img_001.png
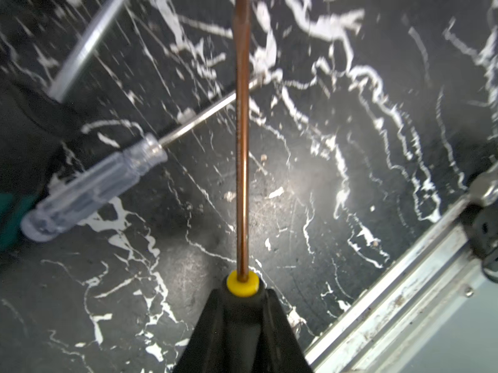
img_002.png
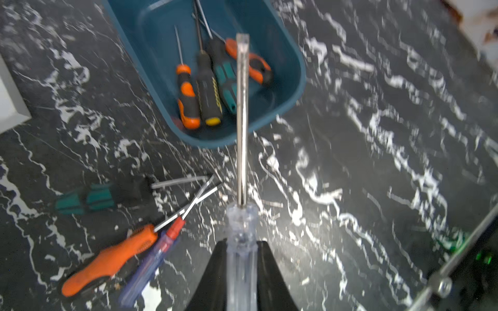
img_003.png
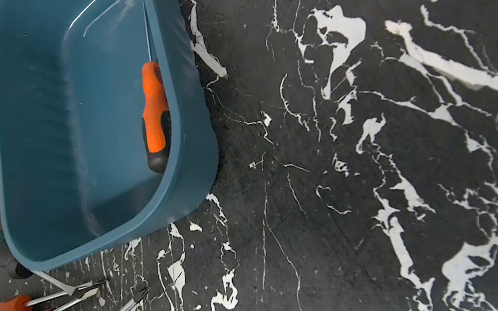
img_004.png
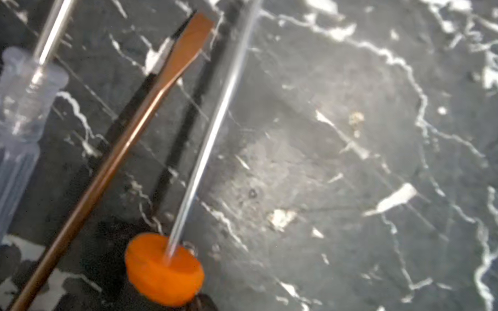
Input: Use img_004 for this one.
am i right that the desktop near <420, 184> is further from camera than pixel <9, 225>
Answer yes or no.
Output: yes
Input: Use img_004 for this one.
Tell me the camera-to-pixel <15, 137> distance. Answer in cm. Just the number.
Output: 7.7
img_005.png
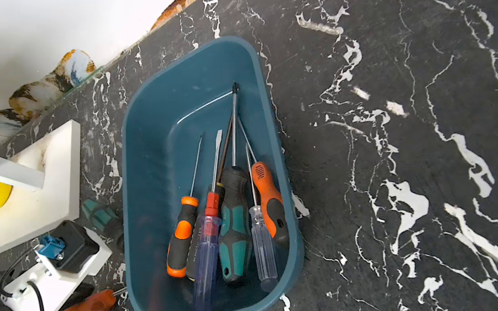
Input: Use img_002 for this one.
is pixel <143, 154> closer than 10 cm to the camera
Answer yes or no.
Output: no
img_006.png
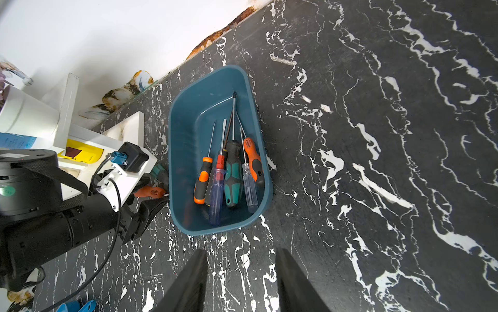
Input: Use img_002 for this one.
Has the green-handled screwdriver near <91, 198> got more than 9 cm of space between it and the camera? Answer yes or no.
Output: yes
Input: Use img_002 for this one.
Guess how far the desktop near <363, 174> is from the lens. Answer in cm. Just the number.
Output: 25.4
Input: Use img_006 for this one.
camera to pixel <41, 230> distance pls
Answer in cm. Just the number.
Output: 21.0
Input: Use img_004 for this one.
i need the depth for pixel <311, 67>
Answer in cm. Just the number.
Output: 10.1
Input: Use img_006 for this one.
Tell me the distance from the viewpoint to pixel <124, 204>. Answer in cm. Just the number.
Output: 28.9
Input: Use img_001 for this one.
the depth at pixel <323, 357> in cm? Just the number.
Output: 17.9
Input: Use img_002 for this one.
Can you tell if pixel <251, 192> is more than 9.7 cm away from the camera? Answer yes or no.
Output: yes
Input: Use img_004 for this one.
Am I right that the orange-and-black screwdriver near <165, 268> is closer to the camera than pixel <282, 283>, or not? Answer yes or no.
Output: yes
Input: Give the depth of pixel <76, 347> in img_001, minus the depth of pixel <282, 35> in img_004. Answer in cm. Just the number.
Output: 2.8
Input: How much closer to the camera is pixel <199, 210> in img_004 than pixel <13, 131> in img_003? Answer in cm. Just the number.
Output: 14.5
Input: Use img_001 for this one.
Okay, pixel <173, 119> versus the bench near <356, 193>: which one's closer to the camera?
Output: pixel <173, 119>
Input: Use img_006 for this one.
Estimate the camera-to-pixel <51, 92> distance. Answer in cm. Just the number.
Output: 36.1
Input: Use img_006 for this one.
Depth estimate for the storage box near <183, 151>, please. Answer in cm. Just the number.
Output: 34.0
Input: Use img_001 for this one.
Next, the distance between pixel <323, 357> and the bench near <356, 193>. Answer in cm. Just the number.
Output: 13.2
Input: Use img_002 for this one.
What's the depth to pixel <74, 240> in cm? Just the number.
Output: 20.5
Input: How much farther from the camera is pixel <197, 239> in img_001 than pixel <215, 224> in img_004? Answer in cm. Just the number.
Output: 2.8
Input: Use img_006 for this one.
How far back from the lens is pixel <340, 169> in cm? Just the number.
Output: 24.5
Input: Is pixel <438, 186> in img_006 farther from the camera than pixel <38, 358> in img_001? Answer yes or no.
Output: yes
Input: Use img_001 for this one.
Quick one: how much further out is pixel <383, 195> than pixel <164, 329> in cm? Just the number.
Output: 2.7
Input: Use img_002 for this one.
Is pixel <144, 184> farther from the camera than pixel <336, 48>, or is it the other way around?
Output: pixel <336, 48>
